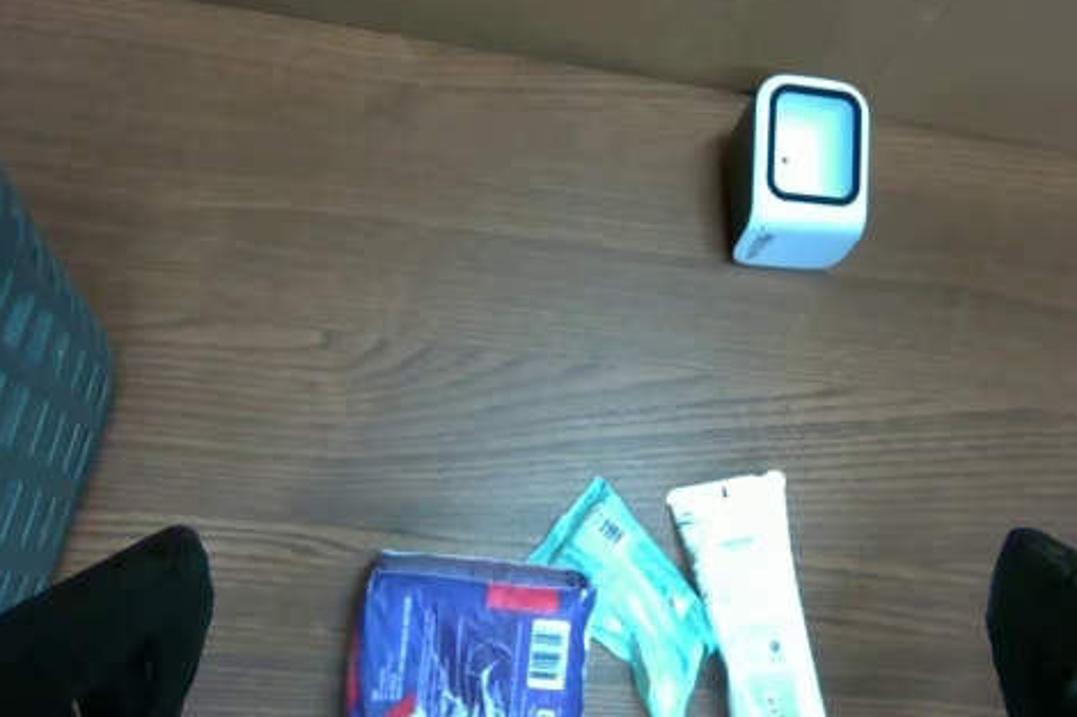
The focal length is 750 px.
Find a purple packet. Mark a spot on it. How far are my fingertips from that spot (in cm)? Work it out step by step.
Where the fingertips would meet: at (580, 570), depth ~ 9.5 cm
Purple packet: at (475, 624), depth ~ 38.1 cm
Forward = object depth - fingertip depth = 38.1 - 9.5 = 28.6 cm
Right of the fingertips ~ -5.7 cm
Down from the fingertips ~ 12.9 cm
Straight-line distance = sqrt(forward**2 + right**2 + down**2) = sqrt(28.6**2 + (-5.7)**2 + 12.9**2) = 31.9 cm
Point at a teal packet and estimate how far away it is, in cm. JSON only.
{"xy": [647, 624], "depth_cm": 43.4}
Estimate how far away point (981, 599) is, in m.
0.089
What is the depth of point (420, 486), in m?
0.465
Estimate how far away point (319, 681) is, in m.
0.415
